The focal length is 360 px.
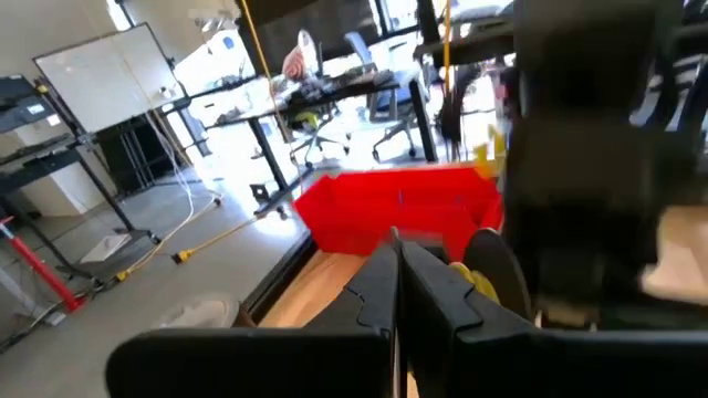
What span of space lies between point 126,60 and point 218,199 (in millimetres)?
1621

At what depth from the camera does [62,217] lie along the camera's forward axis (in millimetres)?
3784

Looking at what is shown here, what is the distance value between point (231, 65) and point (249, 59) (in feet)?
0.754

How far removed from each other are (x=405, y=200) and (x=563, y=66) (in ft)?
1.367

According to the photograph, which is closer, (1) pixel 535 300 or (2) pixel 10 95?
(1) pixel 535 300

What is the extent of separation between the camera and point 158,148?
13.949 ft

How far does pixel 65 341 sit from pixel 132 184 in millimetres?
2411

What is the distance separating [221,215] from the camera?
10.618 ft

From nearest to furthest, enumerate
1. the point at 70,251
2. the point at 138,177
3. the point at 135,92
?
the point at 70,251 → the point at 135,92 → the point at 138,177

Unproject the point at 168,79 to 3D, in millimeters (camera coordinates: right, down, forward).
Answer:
(-1981, -1299, 3731)

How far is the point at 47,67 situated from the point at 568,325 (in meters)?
4.280

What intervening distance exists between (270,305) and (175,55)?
13.540 ft

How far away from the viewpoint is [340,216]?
0.536 meters

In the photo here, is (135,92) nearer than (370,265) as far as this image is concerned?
No

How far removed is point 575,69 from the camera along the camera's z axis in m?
0.152

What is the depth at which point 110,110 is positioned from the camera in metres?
3.434

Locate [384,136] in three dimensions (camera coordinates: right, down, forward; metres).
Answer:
(0.245, -0.599, 3.249)

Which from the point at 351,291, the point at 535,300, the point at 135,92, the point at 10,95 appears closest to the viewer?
the point at 351,291

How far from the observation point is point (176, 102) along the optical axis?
3.818 metres

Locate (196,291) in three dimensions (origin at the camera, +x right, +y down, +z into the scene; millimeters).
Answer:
(-990, 545, 2190)

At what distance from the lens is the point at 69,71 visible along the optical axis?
126.77 inches

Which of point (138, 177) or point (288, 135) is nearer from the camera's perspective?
point (288, 135)

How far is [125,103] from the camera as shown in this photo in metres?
3.506
